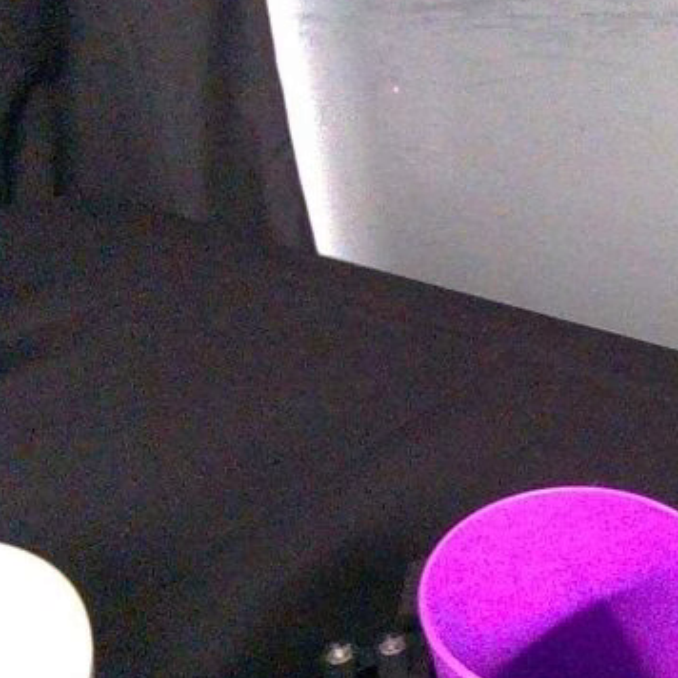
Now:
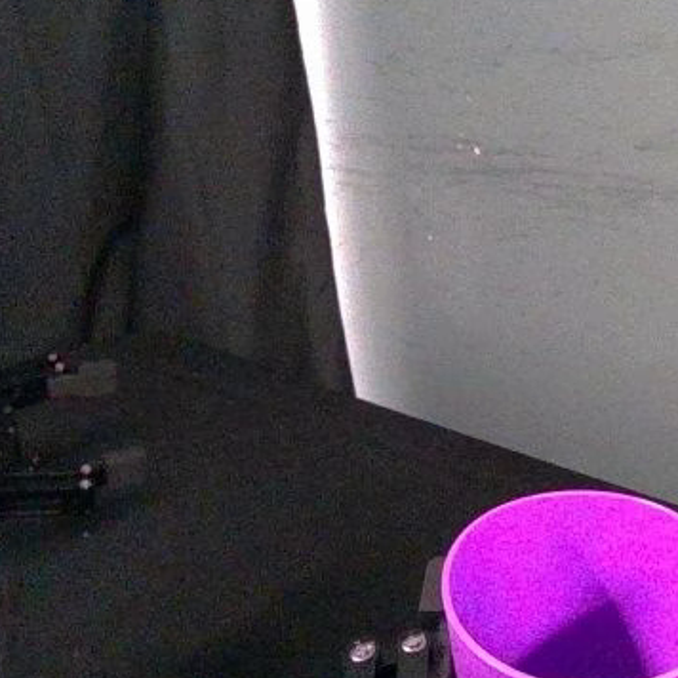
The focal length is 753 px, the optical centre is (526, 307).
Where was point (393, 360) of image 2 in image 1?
[363, 224]
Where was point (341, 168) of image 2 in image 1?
[295, 14]
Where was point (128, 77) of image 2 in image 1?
out of view
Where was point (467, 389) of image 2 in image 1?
[443, 260]
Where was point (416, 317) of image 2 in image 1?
[385, 182]
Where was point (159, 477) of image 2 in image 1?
[66, 334]
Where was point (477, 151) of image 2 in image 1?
out of view
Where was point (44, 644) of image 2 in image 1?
out of view
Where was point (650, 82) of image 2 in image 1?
out of view
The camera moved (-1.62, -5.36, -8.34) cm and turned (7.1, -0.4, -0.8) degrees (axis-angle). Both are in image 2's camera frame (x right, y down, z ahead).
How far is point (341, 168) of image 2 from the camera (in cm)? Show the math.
Same point in image 1: (295, 14)
Lens distortion: small
Corrected for the turn = (295, 14) rotated by (-7.1, 0.4, 0.8) degrees = (313, 114)
Disparity in y = 114 - 168 = -54 px
Pixels from centre = 114 - 307 = -193 px
Depth = (focal length * move down - pixels from centre * move ahead) / disparity = (753 * (-5.36) - (-193) * (-8.34)) / (-54) = (-4036.08 - 1609.62) / (-54) = -5645.7 / (-54) = 104.5 cm
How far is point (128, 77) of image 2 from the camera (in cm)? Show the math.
Same point in image 1: out of view, so can't triangulate
Estimated depth: about 82.1 cm
